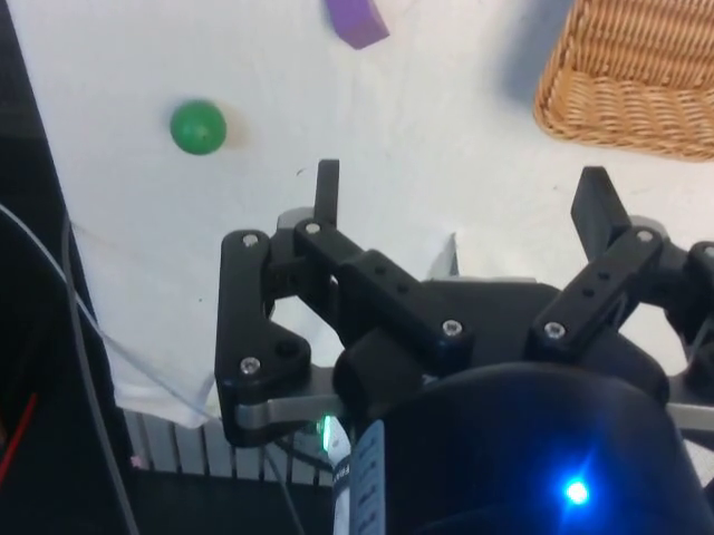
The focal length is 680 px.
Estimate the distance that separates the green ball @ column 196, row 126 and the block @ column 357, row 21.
~15.3 centimeters.
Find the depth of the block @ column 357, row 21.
~47.2 centimeters.
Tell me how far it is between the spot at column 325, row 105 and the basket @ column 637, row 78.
~24.1 centimeters.
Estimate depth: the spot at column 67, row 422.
~113.3 centimeters.
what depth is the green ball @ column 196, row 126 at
~53.5 centimeters.
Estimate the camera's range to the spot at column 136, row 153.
~60.5 centimeters.
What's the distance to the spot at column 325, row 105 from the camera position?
~55.7 centimeters.
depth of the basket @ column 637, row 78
~51.5 centimeters.
